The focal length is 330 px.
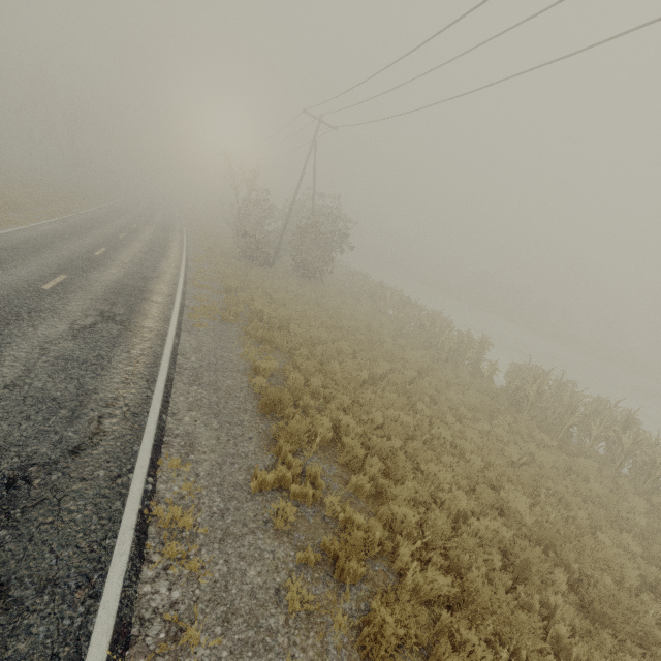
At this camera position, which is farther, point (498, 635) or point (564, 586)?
point (564, 586)

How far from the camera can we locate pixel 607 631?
185 inches

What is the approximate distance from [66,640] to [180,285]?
13.5 meters

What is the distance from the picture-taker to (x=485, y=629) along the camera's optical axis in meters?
4.38

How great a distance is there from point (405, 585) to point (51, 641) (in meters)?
4.11

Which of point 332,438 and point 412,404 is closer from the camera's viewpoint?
point 332,438

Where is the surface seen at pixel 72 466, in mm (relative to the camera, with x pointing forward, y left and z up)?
(4777, 3725, -1963)

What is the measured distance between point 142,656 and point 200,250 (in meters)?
26.0

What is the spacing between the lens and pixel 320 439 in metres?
6.85

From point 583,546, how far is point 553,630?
6.66 feet

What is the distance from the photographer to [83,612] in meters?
3.33

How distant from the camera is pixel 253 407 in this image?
26.0 feet

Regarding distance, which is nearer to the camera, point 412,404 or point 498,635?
point 498,635

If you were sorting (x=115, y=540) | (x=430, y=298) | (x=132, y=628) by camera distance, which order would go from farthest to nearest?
(x=430, y=298) > (x=115, y=540) > (x=132, y=628)

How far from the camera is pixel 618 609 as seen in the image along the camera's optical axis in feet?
17.4

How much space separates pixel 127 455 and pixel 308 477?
3030 millimetres

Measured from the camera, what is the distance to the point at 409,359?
567 inches

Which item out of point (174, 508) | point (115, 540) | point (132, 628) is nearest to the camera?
point (132, 628)

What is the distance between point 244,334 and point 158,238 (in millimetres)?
16495

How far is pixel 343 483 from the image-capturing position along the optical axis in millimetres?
6492
